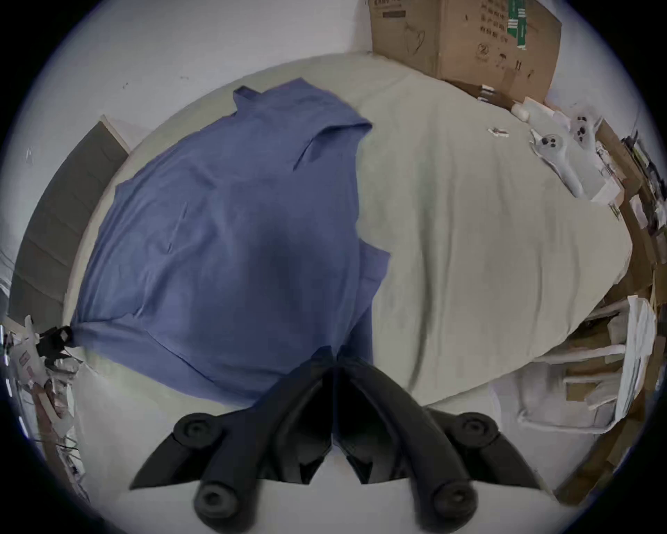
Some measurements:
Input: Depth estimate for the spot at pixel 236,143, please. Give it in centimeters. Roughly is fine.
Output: 24 cm
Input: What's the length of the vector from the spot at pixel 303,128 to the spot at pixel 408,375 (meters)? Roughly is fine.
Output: 0.30 m
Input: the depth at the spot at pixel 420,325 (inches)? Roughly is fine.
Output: 5 in
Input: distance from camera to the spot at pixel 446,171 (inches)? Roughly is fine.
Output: 6 in
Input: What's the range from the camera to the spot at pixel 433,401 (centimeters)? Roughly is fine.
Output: 10 cm
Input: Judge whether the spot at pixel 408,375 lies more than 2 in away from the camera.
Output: Yes
